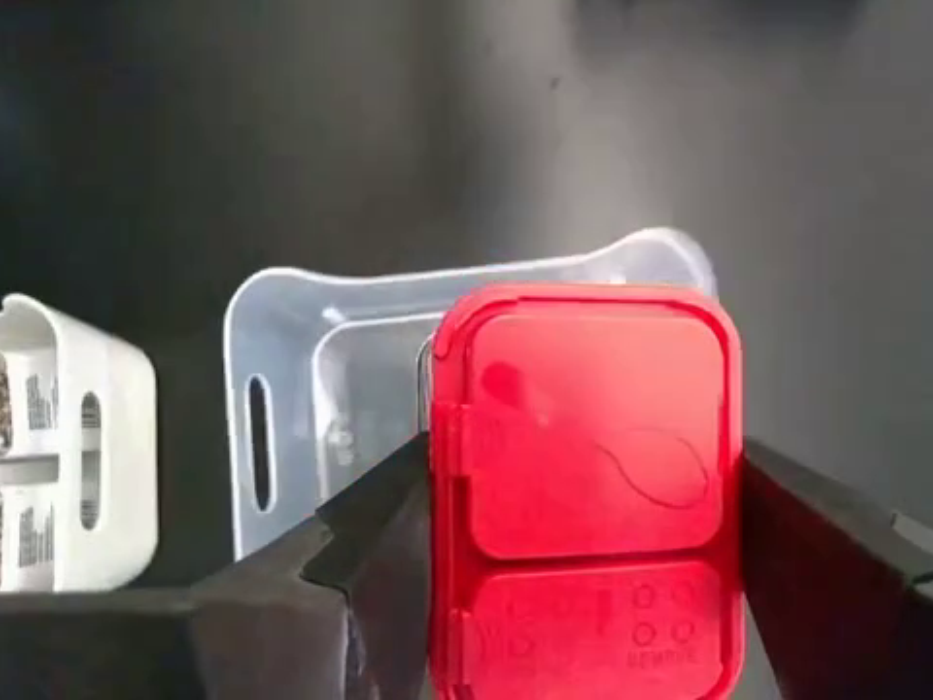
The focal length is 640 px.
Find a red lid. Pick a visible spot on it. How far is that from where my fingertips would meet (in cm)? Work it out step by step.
Where the fingertips would meet: at (587, 460), depth ≈ 10.9 cm
Red lid: at (587, 372), depth ≈ 8.9 cm
Ahead = object depth − fingertip depth = 8.9 − 10.9 = -2.0 cm
Right of the fingertips ≈ -0.2 cm
Down from the fingertips ≈ -1.6 cm
Total distance = √(ahead² + right² + down²) = √((-2.0)² + (-0.2)² + (-1.6)²) = 2.6 cm
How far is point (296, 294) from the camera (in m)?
0.26
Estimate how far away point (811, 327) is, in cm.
32.1
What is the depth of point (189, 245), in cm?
32.3
